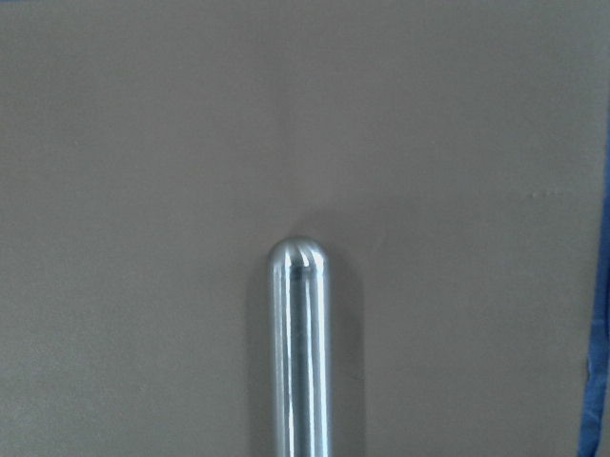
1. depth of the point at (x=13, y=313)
0.183 m
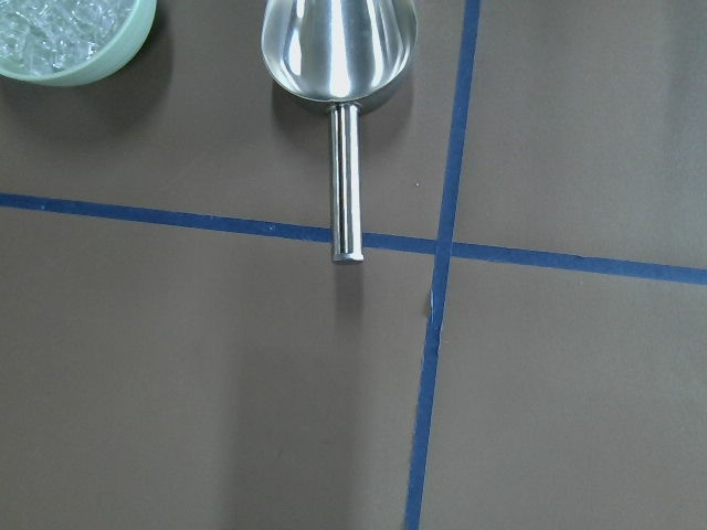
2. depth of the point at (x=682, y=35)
0.334 m
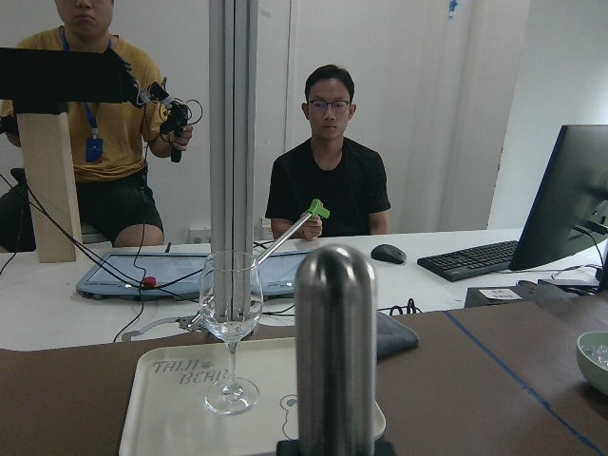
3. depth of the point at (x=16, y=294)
1.042 m
